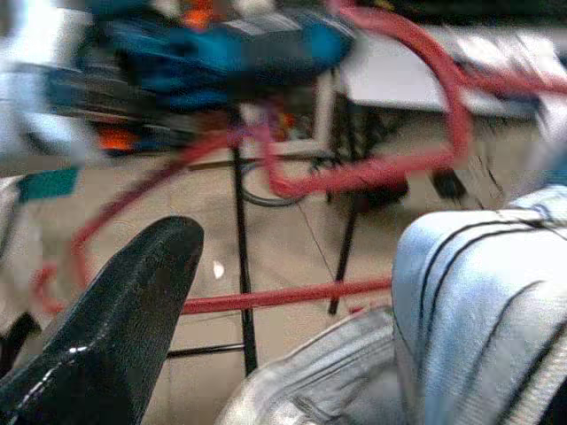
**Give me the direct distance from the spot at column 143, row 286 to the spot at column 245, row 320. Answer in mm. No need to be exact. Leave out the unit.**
1006

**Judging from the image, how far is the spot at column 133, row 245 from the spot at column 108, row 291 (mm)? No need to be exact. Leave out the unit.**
21

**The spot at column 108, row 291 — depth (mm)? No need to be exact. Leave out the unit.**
66

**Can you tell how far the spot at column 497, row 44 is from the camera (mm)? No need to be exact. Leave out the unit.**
791

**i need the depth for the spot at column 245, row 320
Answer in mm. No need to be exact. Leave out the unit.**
1024

